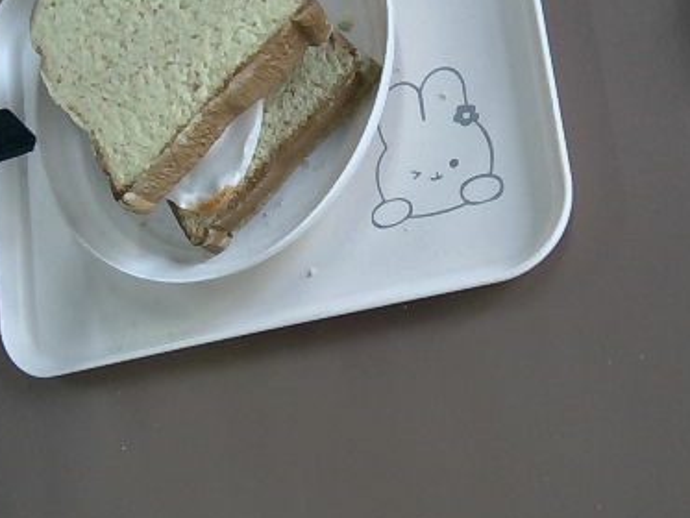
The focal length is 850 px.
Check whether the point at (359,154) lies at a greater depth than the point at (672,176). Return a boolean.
true

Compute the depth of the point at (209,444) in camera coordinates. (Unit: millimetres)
402

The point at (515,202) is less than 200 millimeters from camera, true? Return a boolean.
false

